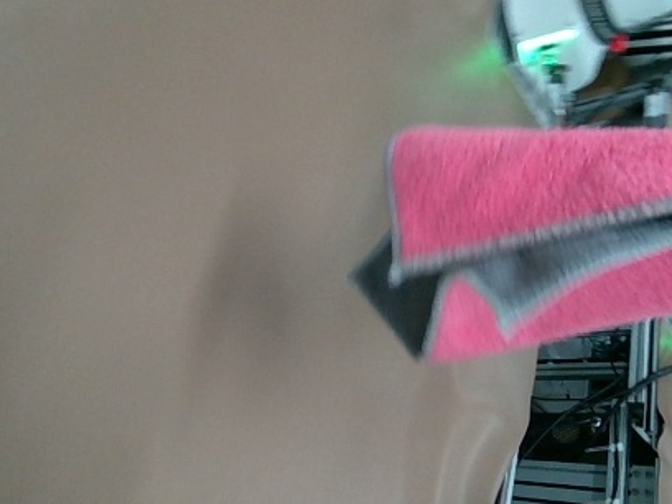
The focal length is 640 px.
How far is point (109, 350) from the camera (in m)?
0.433
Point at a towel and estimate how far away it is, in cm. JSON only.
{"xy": [536, 236], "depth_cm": 30.1}
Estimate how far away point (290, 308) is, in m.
0.569
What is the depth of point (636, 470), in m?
1.426
